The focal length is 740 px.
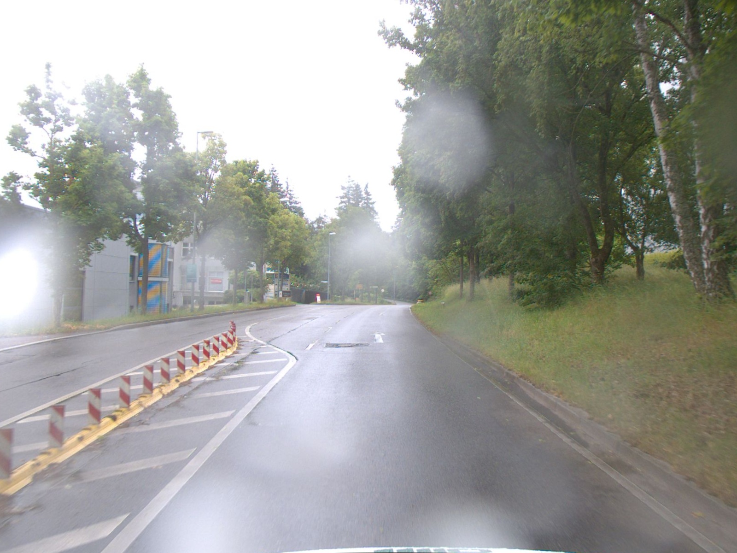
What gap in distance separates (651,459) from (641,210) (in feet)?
69.4

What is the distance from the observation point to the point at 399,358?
50.4 feet

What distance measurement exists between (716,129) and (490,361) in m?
6.88

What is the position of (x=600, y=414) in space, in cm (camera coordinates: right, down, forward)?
(243, 138, 772)

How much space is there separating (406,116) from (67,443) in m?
15.8

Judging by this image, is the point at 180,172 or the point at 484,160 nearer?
the point at 484,160

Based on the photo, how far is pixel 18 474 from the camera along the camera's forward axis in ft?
17.4

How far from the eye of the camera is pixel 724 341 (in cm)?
1032

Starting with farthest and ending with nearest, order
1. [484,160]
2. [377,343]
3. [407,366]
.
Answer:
[484,160] > [377,343] > [407,366]

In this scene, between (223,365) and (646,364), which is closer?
(646,364)

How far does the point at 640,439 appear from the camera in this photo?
6.62 metres

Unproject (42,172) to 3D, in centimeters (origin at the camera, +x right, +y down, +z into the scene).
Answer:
(-1024, -313, 2373)

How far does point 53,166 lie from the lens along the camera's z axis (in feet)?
73.7

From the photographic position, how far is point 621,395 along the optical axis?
27.9ft

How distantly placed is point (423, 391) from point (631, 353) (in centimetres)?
352

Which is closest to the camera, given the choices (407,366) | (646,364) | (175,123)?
(646,364)

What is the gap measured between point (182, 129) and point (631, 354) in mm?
26367

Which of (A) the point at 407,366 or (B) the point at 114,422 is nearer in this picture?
(B) the point at 114,422

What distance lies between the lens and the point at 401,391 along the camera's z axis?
10708mm

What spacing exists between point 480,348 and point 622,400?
7542 millimetres

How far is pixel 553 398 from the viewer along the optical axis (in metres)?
9.14

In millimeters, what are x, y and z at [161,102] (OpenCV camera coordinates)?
(-8374, -6688, 30396)

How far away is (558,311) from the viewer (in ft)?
68.6
